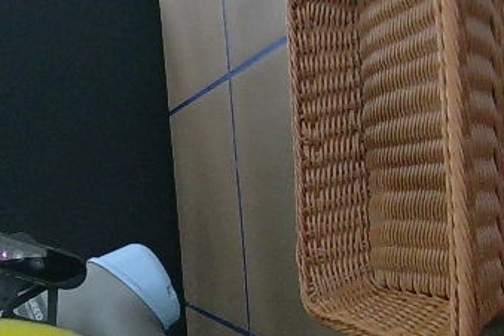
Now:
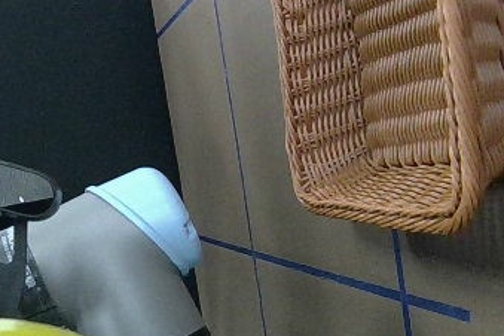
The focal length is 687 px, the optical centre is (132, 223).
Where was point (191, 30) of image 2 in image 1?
[204, 117]
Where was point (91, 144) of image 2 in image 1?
[97, 211]
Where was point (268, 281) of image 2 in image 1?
out of view
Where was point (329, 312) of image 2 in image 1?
out of view
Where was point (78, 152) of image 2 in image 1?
[84, 217]
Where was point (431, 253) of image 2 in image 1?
out of view
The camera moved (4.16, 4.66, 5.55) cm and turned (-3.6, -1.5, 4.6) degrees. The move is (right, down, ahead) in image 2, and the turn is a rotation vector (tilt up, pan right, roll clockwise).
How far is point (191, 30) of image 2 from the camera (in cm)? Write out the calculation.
In image 1: (204, 117)
Lens distortion: small
With the camera's turn undone = (204, 117) rotated by (3.6, 1.5, -4.6) degrees = (213, 66)
Disparity in y = 66 - 30 = 36 px
Pixels from centre = 66 - 223 = -157 px
Depth = (focal length * move down - pixels from centre * move ahead) / disparity = (687 * 4.66 - (-157) * 5.55) / 36 = (3201.42 - (-871.35)) / 36 = 4072.77 / 36 = 113.1 cm
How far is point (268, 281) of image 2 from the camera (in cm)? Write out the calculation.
In image 1: out of view, so can't triangulate
Depth by eye: about 95.4 cm
